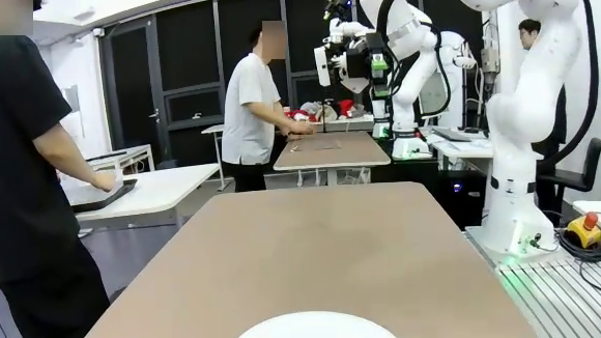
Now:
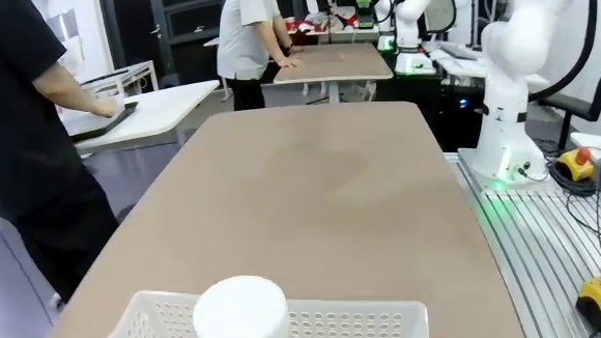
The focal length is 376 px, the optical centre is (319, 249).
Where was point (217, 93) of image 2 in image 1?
[213, 183]
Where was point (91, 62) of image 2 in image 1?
[90, 141]
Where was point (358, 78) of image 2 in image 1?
[355, 164]
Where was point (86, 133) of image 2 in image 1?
[84, 204]
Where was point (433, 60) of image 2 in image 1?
[429, 144]
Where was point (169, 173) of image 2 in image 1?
[171, 249]
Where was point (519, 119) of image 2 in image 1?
[529, 190]
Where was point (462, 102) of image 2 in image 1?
[456, 186]
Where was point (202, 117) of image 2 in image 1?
[198, 205]
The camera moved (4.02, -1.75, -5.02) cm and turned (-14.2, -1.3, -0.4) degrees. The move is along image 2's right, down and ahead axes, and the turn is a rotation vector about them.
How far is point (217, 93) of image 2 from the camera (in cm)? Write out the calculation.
Match in image 1: (213, 183)
Lens distortion: too large to triangulate
Estimated depth ≈ 446.8 cm
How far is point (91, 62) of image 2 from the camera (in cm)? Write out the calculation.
Match in image 1: (90, 141)
Lens distortion: too large to triangulate
Estimated depth ≈ 421.8 cm
